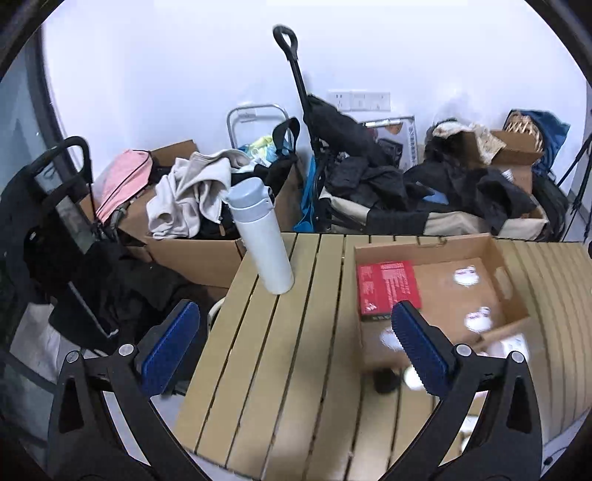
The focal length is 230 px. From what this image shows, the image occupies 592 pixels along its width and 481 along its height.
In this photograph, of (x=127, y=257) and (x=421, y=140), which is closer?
(x=127, y=257)

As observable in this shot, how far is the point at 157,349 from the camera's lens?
0.07 meters

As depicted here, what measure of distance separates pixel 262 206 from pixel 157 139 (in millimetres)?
1155

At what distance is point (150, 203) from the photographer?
67.6 cm

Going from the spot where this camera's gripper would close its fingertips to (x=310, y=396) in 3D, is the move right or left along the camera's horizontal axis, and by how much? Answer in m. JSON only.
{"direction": "right", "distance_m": 0.025}

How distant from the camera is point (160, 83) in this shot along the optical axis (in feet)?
2.67

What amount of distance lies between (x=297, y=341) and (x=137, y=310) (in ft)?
1.52

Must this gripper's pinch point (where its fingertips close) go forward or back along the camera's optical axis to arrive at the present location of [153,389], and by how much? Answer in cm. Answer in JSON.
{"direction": "back", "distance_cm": 7.4}

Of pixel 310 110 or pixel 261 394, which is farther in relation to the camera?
pixel 310 110

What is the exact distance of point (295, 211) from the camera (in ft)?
2.61

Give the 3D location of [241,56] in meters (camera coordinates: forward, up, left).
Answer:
(0.712, 0.744, 0.220)

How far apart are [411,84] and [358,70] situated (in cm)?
21.4

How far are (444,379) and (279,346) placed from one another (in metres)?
0.34

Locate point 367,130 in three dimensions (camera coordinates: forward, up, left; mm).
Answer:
(750, 388, -272)

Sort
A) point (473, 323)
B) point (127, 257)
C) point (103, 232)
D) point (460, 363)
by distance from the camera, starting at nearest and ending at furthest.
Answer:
point (460, 363) < point (473, 323) < point (127, 257) < point (103, 232)

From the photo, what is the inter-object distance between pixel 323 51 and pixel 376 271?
0.81 m

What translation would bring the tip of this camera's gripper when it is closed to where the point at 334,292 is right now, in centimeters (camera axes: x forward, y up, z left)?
(28.4, -7.2, -7.5)

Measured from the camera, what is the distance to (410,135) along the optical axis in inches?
28.26

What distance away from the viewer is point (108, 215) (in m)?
0.82

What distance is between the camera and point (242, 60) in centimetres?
72.4

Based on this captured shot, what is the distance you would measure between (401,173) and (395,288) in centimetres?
32.7

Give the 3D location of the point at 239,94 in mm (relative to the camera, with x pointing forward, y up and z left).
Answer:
(833, 610, 238)

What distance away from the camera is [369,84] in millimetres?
709

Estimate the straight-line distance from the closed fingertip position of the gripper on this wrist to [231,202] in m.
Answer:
0.21

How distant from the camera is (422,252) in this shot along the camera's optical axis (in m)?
0.39

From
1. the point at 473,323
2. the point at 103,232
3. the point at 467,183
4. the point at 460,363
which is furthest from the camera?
the point at 103,232
